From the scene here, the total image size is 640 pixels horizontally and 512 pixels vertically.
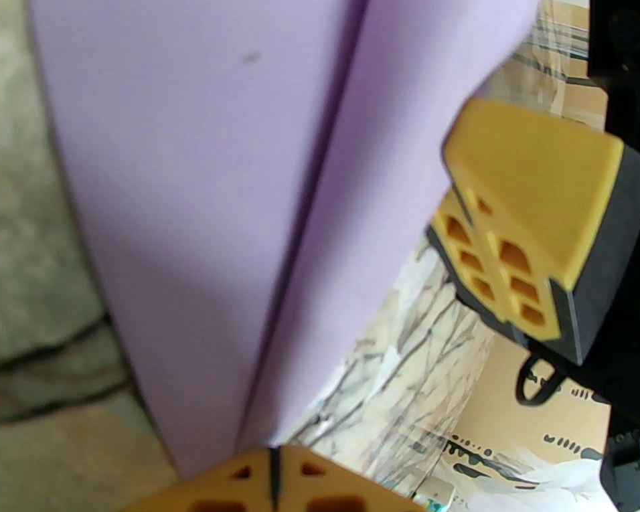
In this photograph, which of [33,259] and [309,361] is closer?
[33,259]

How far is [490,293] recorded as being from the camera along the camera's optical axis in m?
0.12

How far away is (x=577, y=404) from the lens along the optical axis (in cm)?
59.1

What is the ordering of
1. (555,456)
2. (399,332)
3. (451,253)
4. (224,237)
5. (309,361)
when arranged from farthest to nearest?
(555,456)
(399,332)
(451,253)
(309,361)
(224,237)

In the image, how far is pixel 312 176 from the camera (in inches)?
2.78

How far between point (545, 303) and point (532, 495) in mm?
727

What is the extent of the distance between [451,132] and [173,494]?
0.09 meters

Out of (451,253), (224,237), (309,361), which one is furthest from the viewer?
(451,253)

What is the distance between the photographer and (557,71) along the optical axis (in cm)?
40.0

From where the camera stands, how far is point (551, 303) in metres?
0.09

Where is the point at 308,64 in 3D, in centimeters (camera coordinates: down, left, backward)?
(-2.7, 0.1, -6.0)

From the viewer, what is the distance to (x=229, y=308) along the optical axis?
0.212 ft

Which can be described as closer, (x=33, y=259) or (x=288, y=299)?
(x=33, y=259)

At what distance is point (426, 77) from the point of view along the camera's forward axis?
74mm

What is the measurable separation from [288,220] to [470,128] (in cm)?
4.3

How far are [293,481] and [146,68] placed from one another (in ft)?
0.23

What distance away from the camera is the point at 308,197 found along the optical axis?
0.234ft

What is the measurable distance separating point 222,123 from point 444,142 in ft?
0.17

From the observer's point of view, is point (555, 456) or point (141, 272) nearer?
point (141, 272)

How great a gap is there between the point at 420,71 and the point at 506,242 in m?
0.05

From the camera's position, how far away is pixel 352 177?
7.2cm

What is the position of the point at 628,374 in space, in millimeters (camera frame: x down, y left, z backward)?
(34, -89, -98)

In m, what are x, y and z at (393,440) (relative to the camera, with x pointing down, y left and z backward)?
(0.097, -0.041, -0.220)
